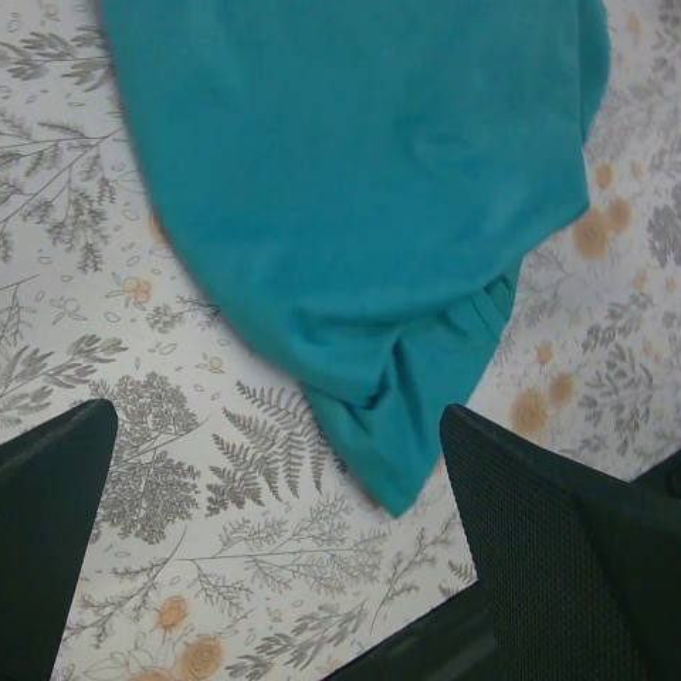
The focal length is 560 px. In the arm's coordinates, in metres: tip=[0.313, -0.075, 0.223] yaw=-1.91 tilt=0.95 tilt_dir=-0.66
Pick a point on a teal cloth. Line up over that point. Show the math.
Teal cloth: pixel (356, 162)
Going straight down, the gripper lands at: (137, 375)
Offset right in the image: about 0.135 m
Offset up in the image: about 0.139 m
Image right, in the arm's axes = (cos(yaw), sin(yaw)) = (cos(-1.91), sin(-1.91)) = (-0.333, -0.943)
Image up, in the arm's axes = (-sin(yaw), cos(yaw)) = (0.943, -0.333)
Move = offset right * image right + offset up * image up = 0.135 * (-0.333, -0.943) + 0.139 * (0.943, -0.333) = (0.086, -0.174) m
Target = tip + move = (0.313, -0.075) + (0.086, -0.174) = (0.399, -0.249) m
Distance to move = sqrt(0.086^2 + (-0.174)^2) = 0.194 m
Lined up to begin with (within 0.02 m)? 0.194 >= 0.02, so no
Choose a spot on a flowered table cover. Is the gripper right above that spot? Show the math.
Flowered table cover: pixel (13, 287)
Going straight down, the gripper lands at: (137, 375)
Offset right in the image: about -0.069 m
Offset up in the image: about 0.050 m
Image right, in the arm's axes = (cos(yaw), sin(yaw)) = (cos(-1.91), sin(-1.91)) = (-0.333, -0.943)
Image up, in the arm's axes = (-sin(yaw), cos(yaw)) = (0.943, -0.333)
Move = offset right * image right + offset up * image up = -0.069 * (-0.333, -0.943) + 0.050 * (0.943, -0.333) = (0.070, 0.048) m
Target = tip + move = (0.313, -0.075) + (0.070, 0.048) = (0.383, -0.027) m
Distance to move = sqrt(0.070^2 + 0.048^2) = 0.085 m
Lined up (within 0.02 m)? 0.085 >= 0.02, so no
